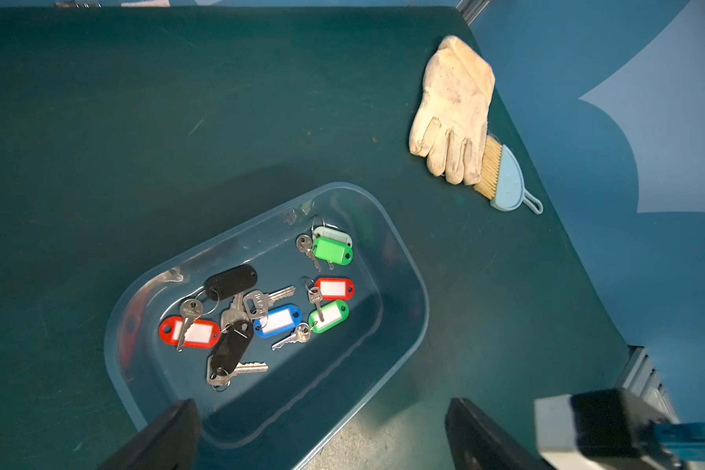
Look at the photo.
What's the left-right separation from the fingertips to the keys @ [277, 320]? Reply in plain English.
To be in line with the keys @ [277, 320], the fingertips should slide 4.5 cm left.

how much further does the gripper need to advance to be level with the keys @ [277, 320]
Reply in plain English.
The approach depth from the fingertips to the keys @ [277, 320] is about 13.7 cm.

